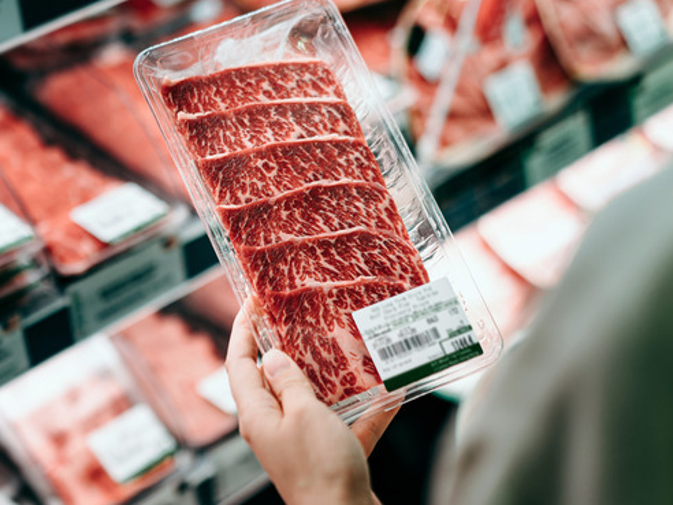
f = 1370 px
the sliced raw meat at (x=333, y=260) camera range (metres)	0.81
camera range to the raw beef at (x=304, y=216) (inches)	32
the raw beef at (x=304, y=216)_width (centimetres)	10
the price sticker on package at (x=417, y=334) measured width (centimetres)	6
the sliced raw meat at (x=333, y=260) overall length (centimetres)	10
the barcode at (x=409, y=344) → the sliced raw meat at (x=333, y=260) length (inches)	3
